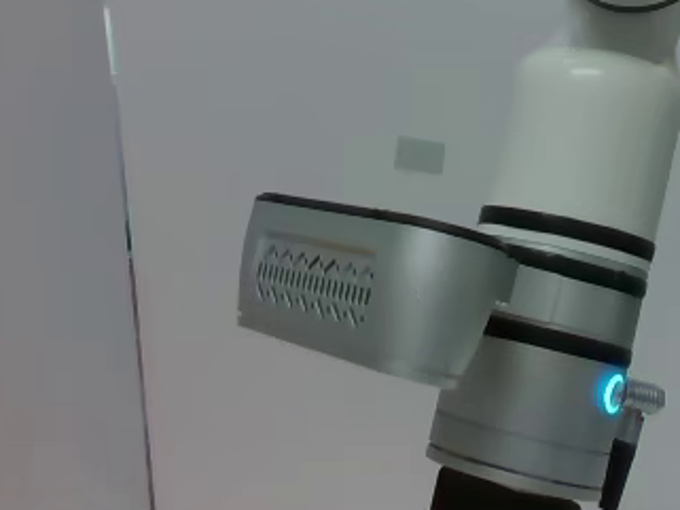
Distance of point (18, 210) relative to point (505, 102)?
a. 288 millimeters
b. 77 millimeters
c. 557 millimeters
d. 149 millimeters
a.
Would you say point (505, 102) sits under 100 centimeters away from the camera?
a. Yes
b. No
a.
